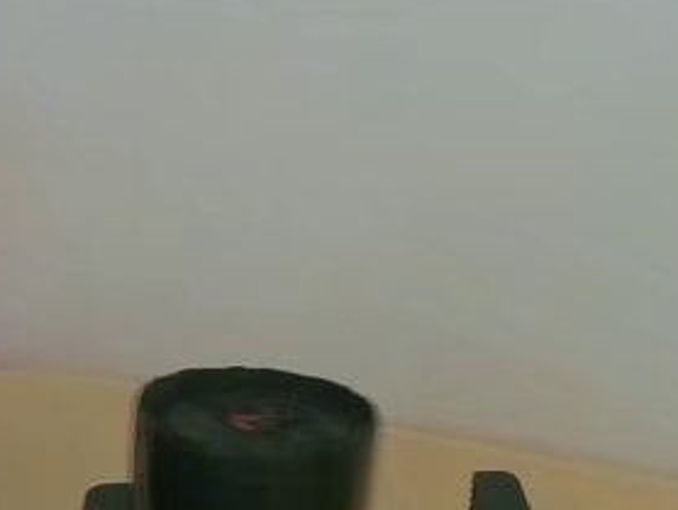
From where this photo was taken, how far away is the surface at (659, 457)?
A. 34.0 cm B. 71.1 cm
A
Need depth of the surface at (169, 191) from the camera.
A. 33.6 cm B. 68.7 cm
A
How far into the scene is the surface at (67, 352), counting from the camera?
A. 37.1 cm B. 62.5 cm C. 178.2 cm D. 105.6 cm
A
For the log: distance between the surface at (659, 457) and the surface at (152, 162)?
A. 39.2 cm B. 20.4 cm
B
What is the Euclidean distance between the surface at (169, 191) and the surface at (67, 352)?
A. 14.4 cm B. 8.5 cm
B
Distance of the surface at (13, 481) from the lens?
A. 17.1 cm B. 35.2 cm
B
